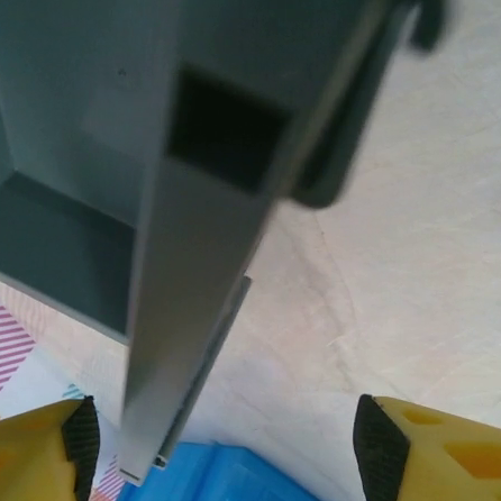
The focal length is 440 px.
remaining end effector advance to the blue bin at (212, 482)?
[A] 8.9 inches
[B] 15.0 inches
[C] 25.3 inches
[A] 8.9 inches

